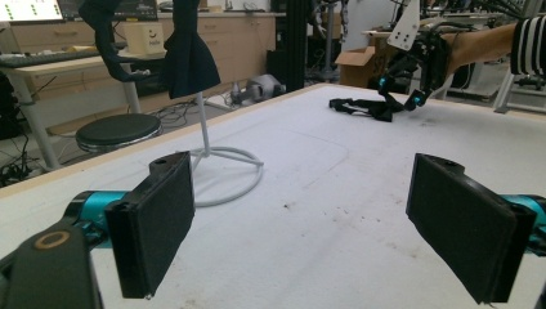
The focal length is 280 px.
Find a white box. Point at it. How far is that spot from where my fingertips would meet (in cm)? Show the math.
Where the fingertips would meet: pixel (296, 172), depth ≈ 11.4 cm
White box: pixel (143, 32), depth ≈ 140.0 cm
Ahead = object depth − fingertip depth = 140.0 − 11.4 = 128.6 cm
Right of the fingertips ≈ -66.3 cm
Down from the fingertips ≈ -61.9 cm
Distance = √(ahead² + right² + down²) = √(128.6² + (-66.3)² + (-61.9)²) = 157.4 cm
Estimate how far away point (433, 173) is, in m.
0.087
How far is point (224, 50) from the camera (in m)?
3.031
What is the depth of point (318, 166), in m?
0.356
